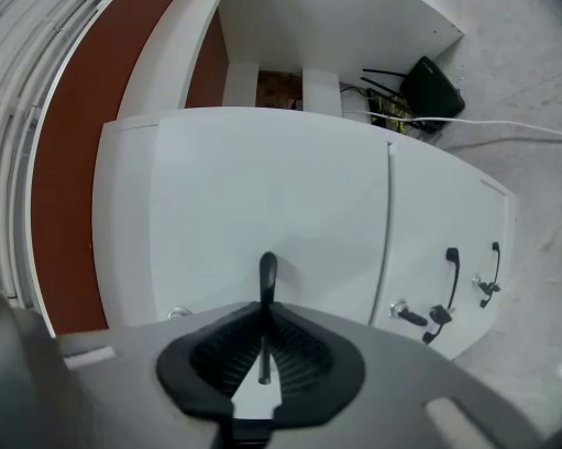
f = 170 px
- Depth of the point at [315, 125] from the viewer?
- The point at [315, 125] sits about 114 millimeters away.
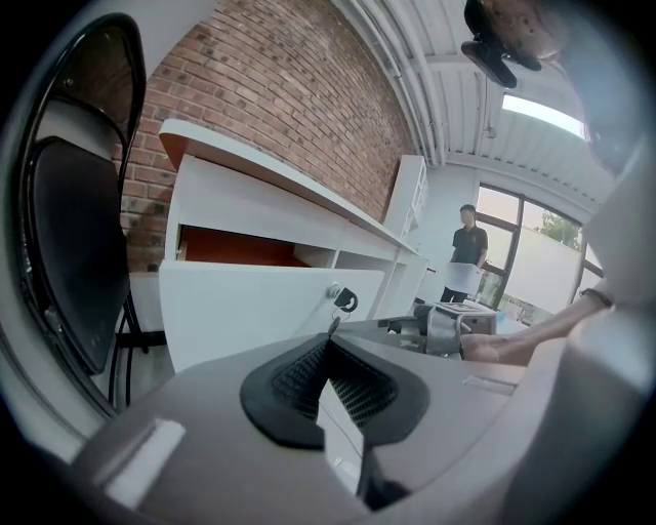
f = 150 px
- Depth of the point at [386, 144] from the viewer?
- The point at [386, 144] sits about 1391 millimeters away.
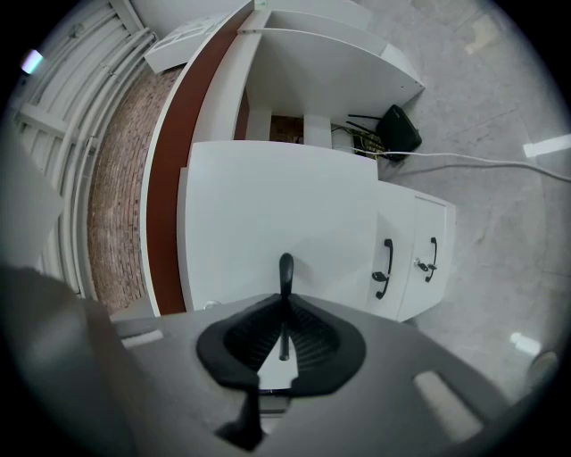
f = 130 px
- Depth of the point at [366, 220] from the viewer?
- The point at [366, 220] sits about 110 millimeters away.
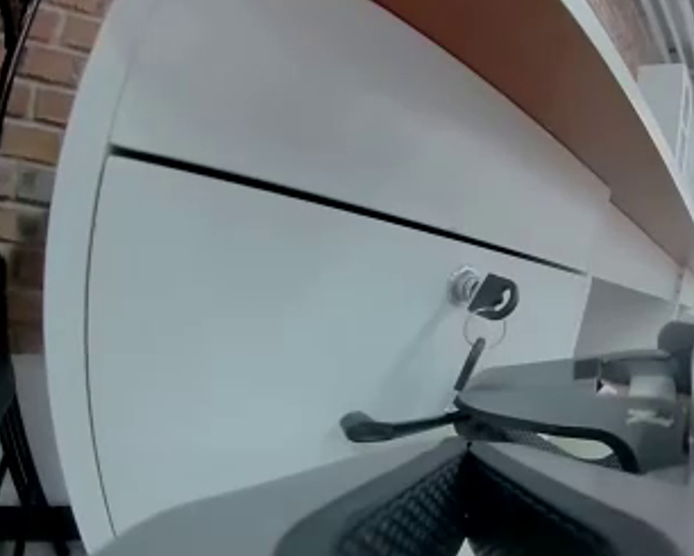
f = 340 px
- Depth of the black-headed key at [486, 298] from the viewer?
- The black-headed key at [486, 298] sits about 146 millimeters away.
